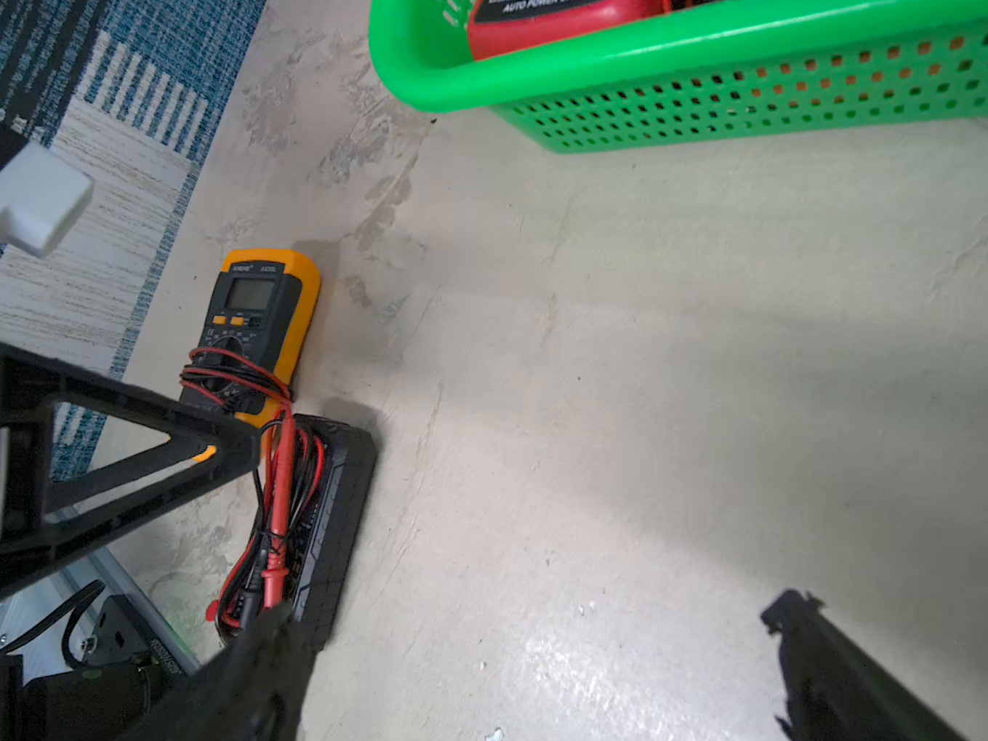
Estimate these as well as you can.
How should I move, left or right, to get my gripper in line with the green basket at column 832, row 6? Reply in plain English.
To line up with the green basket at column 832, row 6, the gripper must shift right.
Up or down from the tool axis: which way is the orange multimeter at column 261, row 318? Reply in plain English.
In the tool frame, pointing straight at the orange multimeter at column 261, row 318 requires the gripper to move down.
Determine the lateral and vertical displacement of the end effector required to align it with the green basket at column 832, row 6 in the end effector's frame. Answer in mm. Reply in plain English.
To center the green basket at column 832, row 6 on the tool axis, the gripper moves 70 millimetres to the right and 106 millimetres up.
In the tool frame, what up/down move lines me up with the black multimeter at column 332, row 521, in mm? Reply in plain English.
For the arm to point straight at the black multimeter at column 332, row 521, its up/down shift in gripper coordinates is 106 millimetres down.
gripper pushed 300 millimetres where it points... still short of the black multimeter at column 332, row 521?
No.
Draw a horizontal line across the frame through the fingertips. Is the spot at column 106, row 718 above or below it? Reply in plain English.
In the frame, the spot at column 106, row 718 is below the fingertips.
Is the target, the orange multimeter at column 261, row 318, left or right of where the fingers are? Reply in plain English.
To reach the orange multimeter at column 261, row 318, the hand has to go left.
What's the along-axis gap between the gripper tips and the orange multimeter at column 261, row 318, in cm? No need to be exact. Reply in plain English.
Depth-wise, along the approach, the orange multimeter at column 261, row 318 lies in front of the fingers by 25 centimetres.
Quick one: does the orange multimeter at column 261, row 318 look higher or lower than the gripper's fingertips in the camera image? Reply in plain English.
The orange multimeter at column 261, row 318 is higher in the camera image.
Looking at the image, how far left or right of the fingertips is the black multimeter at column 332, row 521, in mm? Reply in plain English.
I need to move sideways to line up with the black multimeter at column 332, row 521, and the move is 113 millimetres to the left.
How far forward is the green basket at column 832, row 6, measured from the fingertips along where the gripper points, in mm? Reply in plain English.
The forward offset of the green basket at column 832, row 6 from the gripper's fingertips along the tool axis is 80 millimetres.
